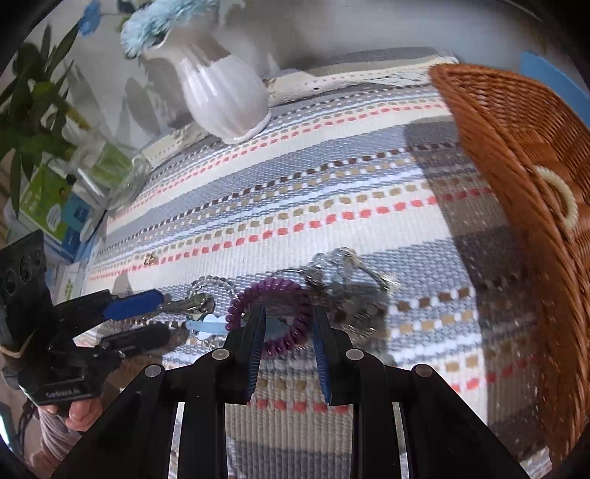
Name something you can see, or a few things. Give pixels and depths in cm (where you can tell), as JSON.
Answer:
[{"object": "pale blue clip", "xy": [207, 325], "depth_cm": 14.8}, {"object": "purple coil hair tie", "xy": [273, 316]}, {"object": "cream hair tie", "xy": [560, 200]}, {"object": "glass jar", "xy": [107, 172]}, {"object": "white ribbed vase", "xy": [221, 96], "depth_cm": 19.5}, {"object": "striped cloth", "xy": [332, 192], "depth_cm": 17.1}]

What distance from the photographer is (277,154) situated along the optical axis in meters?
0.223

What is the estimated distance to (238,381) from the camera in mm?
69

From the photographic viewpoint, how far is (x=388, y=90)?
0.686 feet

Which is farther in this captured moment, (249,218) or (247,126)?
(247,126)

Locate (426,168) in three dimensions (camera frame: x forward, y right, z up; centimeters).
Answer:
(14.8, 10.7, 6.6)

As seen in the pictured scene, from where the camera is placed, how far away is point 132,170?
32.7cm

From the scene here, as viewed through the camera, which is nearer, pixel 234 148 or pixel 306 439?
pixel 306 439

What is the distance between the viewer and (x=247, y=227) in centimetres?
19.1

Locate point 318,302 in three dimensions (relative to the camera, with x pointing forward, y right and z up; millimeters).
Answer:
(139, 17, -32)

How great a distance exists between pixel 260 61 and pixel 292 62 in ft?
0.169

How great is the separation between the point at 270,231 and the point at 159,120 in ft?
1.251

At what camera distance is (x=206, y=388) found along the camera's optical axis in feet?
0.200

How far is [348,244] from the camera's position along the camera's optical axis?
149 mm

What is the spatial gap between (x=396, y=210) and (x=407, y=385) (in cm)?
11.7

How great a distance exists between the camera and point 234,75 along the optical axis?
187 mm

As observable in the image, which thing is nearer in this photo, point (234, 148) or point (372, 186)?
point (372, 186)

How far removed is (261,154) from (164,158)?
9.39 inches
